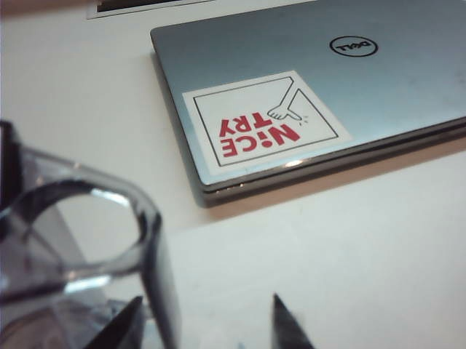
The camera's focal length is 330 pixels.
The white sticker: lateral and vertical shift needed to align the TCP?
The offset is 17 mm to the right and 5 mm up.
Fingertips to the laptop, what's the distance?
The fingertips are 187 mm from the laptop.
Report the depth value at the white sticker.
About 217 mm from the camera.
